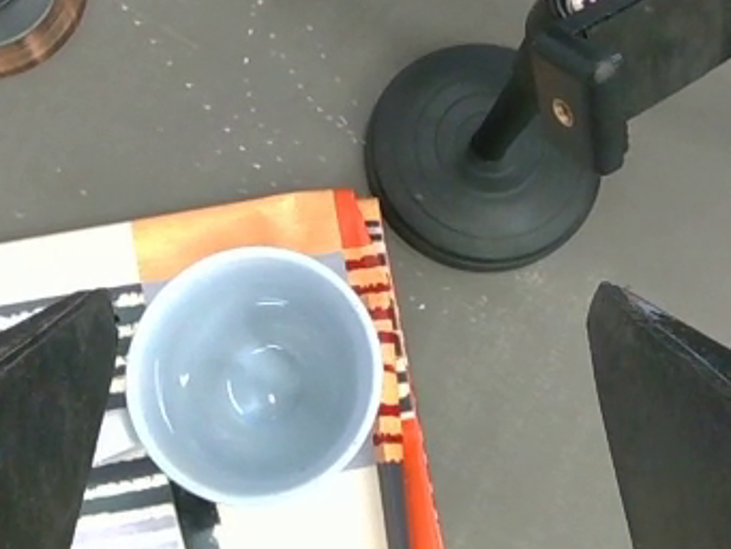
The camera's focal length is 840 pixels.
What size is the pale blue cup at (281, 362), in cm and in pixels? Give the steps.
True size ≈ 8.7 cm
Opposite edges: (131, 423), (374, 326)
Apparent size = √((374 - 131)² + (423 - 326)²) = 262 px
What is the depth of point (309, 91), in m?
0.41
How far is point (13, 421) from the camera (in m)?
0.11
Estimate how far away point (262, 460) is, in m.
0.30
